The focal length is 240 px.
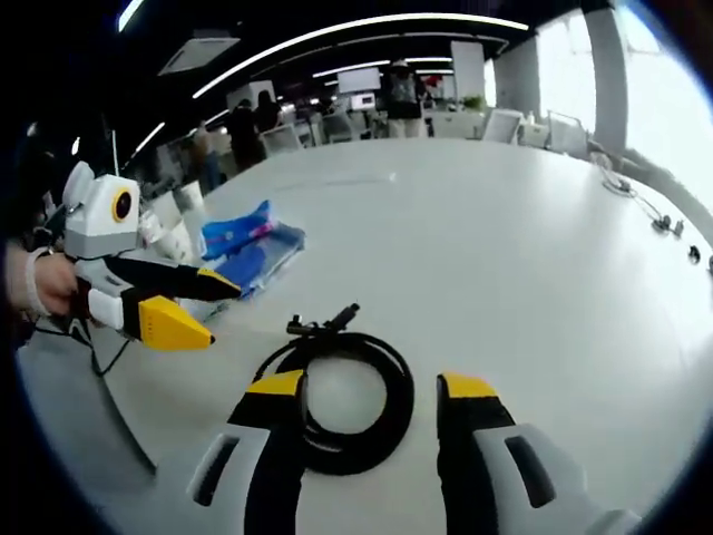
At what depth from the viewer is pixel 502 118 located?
1.12m

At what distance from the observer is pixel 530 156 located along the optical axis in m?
0.61

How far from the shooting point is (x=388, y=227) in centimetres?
31.4

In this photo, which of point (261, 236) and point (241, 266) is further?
point (261, 236)

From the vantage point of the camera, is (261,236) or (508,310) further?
(261,236)

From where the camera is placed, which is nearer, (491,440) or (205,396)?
(491,440)

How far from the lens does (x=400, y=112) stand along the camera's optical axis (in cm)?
216.5

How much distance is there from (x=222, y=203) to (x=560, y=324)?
77.3cm

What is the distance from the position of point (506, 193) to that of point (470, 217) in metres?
0.14

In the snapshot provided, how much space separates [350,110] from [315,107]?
20.26 inches

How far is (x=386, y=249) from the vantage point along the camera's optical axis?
27.7 centimetres

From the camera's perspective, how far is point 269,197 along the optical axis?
0.51 meters

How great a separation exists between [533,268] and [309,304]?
243 millimetres

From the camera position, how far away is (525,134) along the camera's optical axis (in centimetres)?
195.7

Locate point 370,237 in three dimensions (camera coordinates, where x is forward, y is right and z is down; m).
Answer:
(0.301, 0.004, -0.044)

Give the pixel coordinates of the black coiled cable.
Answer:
(343, 399)

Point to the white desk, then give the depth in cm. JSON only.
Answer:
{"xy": [535, 256], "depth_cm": 22.9}

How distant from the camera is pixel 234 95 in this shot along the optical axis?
130.68 inches

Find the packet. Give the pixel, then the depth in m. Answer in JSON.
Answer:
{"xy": [245, 254], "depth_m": 0.299}

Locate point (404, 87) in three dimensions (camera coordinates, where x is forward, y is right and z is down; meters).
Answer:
(1.939, 0.406, -1.976)
